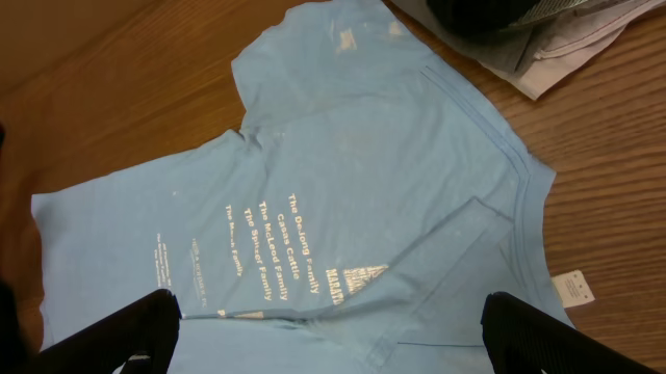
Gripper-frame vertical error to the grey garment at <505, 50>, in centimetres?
up: 5.9cm
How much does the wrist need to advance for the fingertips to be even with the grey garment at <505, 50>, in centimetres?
20.7cm
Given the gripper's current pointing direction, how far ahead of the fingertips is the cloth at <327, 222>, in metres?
0.243m
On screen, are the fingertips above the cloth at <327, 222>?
no
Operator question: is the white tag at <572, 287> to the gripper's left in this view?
no
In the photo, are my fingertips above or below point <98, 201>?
below
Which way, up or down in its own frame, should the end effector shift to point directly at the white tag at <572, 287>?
down
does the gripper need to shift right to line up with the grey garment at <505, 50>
yes
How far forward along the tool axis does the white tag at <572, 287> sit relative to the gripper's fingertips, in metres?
0.150m
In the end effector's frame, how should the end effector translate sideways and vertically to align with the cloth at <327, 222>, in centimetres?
left: 0.5cm, down: 11.7cm
